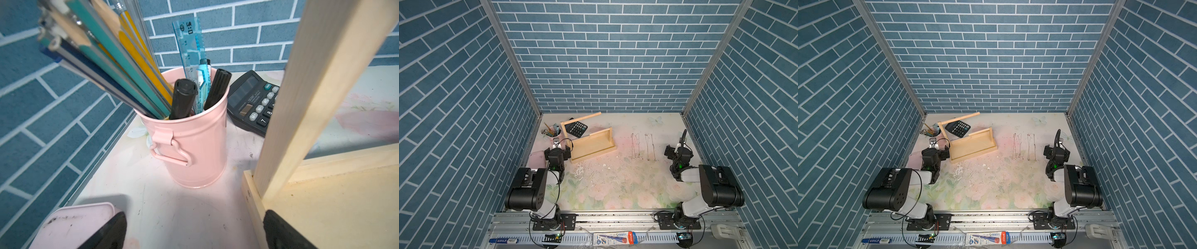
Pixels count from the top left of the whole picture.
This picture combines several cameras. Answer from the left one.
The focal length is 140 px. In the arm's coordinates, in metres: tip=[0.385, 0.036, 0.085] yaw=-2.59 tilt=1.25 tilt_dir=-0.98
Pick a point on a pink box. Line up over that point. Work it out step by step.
Pink box: at (71, 224)
Going straight down, the gripper lands at: (204, 237)
Gap right in the picture ≈ -0.146 m
Gap up in the picture ≈ 0.011 m
Picture right, in the arm's axes = (cos(yaw), sin(yaw)) = (cos(-2.59), sin(-2.59)) = (-0.852, -0.524)
Picture up, in the arm's axes = (-sin(yaw), cos(yaw)) = (0.524, -0.852)
Move = gap right × picture right + gap up × picture up = -0.146 × (-0.852, -0.524) + 0.011 × (0.524, -0.852) = (0.130, 0.067) m
Goal = tip + move = (0.385, 0.036) + (0.130, 0.067) = (0.515, 0.103) m
Distance to move = √(0.130² + 0.067²) = 0.146 m
Lined up before moving (within 0.02 m)? 0.146 ≥ 0.02, so no
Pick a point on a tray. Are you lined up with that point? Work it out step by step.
Tray: at (324, 204)
Going straight down, the gripper lands at: (204, 237)
Gap right in the picture ≈ 0.131 m
Gap up in the picture ≈ 0.024 m
Picture right, in the arm's axes = (cos(yaw), sin(yaw)) = (cos(-2.59), sin(-2.59)) = (-0.852, -0.524)
Picture up, in the arm's axes = (-sin(yaw), cos(yaw)) = (0.524, -0.852)
Move = gap right × picture right + gap up × picture up = 0.131 × (-0.852, -0.524) + 0.024 × (0.524, -0.852) = (-0.099, -0.089) m
Goal = tip + move = (0.385, 0.036) + (-0.099, -0.089) = (0.286, -0.053) m
Distance to move = √((-0.099)² + (-0.089)²) = 0.133 m
Lined up (within 0.02 m)? 0.133 ≥ 0.02, so no
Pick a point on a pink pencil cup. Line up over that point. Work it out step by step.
Pink pencil cup: at (194, 150)
Going straight down, the gripper lands at: (204, 237)
Gap right in the picture ≈ -0.001 m
Gap up in the picture ≈ 0.050 m
Picture right, in the arm's axes = (cos(yaw), sin(yaw)) = (cos(-2.59), sin(-2.59)) = (-0.852, -0.524)
Picture up, in the arm's axes = (-sin(yaw), cos(yaw)) = (0.524, -0.852)
Move = gap right × picture right + gap up × picture up = -0.001 × (-0.852, -0.524) + 0.050 × (0.524, -0.852) = (0.027, -0.042) m
Goal = tip + move = (0.385, 0.036) + (0.027, -0.042) = (0.412, -0.006) m
Distance to move = √(0.027² + (-0.042)²) = 0.050 m
Lined up before moving (within 0.02 m)? 0.050 ≥ 0.02, so no
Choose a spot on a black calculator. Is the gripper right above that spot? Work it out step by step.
Black calculator: at (250, 101)
Going straight down, the gripper lands at: (204, 237)
Gap right in the picture ≈ 0.092 m
Gap up in the picture ≈ 0.177 m
Picture right, in the arm's axes = (cos(yaw), sin(yaw)) = (cos(-2.59), sin(-2.59)) = (-0.852, -0.524)
Picture up, in the arm's axes = (-sin(yaw), cos(yaw)) = (0.524, -0.852)
Move = gap right × picture right + gap up × picture up = 0.092 × (-0.852, -0.524) + 0.177 × (0.524, -0.852) = (0.014, -0.199) m
Goal = tip + move = (0.385, 0.036) + (0.014, -0.199) = (0.399, -0.163) m
Distance to move = √(0.014² + (-0.199)²) = 0.199 m
Lined up (within 0.02 m)? 0.199 ≥ 0.02, so no
